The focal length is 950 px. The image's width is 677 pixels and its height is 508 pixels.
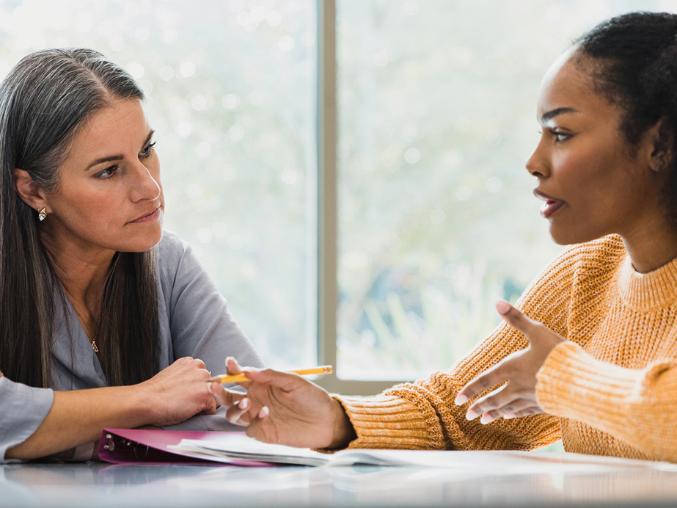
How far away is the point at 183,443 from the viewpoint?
1.17 meters

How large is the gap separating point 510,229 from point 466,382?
209 cm

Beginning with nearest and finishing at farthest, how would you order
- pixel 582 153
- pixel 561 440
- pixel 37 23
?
pixel 582 153 < pixel 561 440 < pixel 37 23

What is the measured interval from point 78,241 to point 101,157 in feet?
0.58

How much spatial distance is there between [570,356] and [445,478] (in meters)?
0.26

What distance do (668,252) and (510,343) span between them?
0.30 metres

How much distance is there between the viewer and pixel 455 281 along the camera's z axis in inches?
133

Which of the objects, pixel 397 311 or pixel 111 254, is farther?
pixel 397 311

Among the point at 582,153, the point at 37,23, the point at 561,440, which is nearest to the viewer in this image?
the point at 582,153

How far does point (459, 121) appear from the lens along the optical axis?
3.40 m

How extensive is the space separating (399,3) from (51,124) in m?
2.02

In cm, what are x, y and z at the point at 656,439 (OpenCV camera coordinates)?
(31, 18, 94)

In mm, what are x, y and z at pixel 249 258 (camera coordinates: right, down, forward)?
(-309, 16, 3307)

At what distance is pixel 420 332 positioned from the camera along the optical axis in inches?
132

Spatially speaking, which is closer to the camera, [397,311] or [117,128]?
[117,128]

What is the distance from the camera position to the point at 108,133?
159 cm

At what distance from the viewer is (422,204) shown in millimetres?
3382

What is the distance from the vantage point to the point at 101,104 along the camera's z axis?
1592 millimetres

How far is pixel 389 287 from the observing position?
3340mm

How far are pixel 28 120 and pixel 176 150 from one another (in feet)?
5.45

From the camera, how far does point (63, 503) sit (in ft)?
1.97

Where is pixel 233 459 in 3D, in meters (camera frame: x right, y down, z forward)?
(-0.12, 0.23, 1.08)
